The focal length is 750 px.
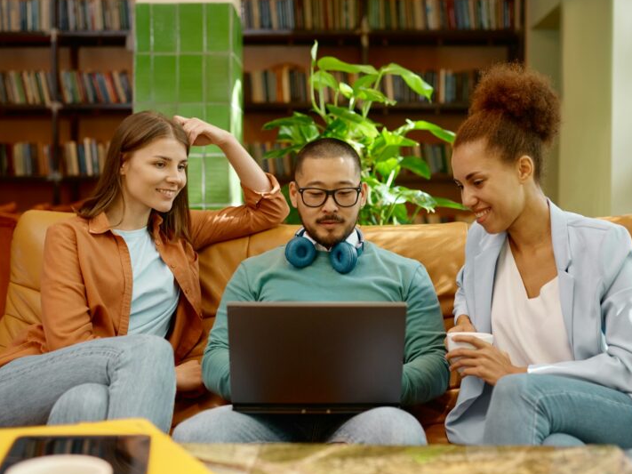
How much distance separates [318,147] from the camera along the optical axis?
72.2 inches

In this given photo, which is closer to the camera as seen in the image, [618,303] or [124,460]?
[124,460]

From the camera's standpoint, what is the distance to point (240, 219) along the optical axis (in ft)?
6.58

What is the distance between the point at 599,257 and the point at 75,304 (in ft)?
3.73

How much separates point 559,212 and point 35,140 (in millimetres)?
5052

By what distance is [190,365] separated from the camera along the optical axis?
1.79 meters

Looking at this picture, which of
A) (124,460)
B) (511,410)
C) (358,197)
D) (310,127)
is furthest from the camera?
(310,127)

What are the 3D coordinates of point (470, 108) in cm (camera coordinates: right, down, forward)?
(35, -29, 167)

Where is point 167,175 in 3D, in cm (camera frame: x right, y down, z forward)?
(-36, -15, 184)

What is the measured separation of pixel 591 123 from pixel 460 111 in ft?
5.76

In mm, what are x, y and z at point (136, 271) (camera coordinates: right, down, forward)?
(-435, 84, 1819)

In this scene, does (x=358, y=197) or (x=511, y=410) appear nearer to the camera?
(x=511, y=410)

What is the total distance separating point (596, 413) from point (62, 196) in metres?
5.01

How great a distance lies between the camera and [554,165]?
4.76 meters

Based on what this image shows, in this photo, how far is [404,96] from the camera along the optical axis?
5327 millimetres

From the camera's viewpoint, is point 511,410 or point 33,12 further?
point 33,12

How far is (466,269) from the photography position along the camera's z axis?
5.45 feet

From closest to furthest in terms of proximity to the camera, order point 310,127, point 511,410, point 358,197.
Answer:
1. point 511,410
2. point 358,197
3. point 310,127

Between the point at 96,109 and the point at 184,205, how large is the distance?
12.8 feet

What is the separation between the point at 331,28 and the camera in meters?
5.31

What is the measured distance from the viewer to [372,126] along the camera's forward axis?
2820mm

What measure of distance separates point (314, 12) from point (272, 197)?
360 cm

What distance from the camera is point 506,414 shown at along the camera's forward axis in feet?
4.07
